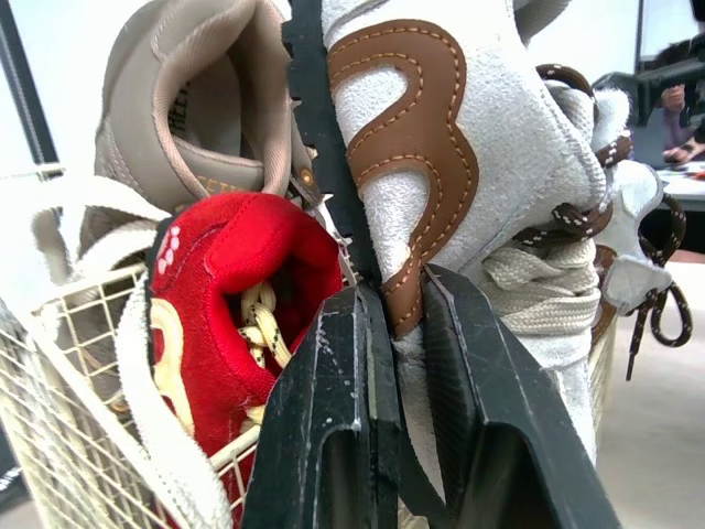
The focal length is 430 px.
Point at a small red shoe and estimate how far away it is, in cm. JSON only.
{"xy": [243, 267], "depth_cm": 12.3}
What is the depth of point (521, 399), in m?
0.06
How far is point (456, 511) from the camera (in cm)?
6.5
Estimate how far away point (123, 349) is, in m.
0.13
